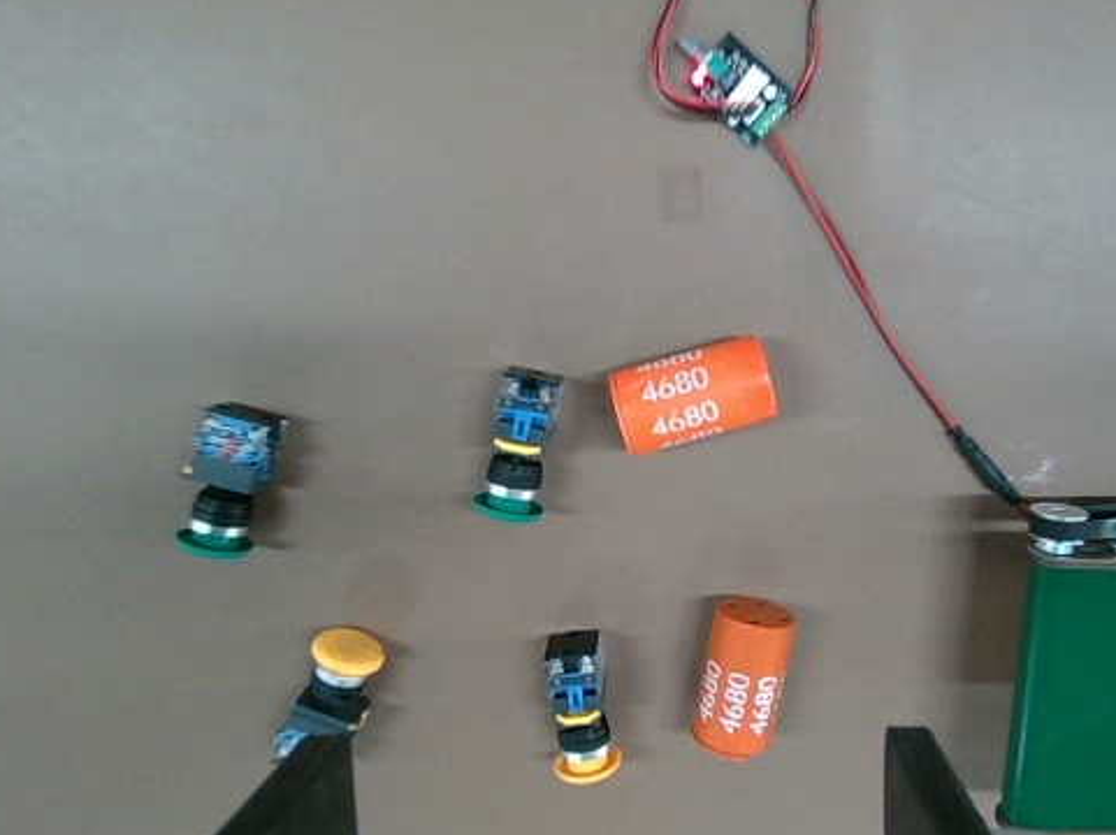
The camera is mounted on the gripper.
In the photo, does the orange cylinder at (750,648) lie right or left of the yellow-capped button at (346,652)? right
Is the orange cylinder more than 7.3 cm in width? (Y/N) N.
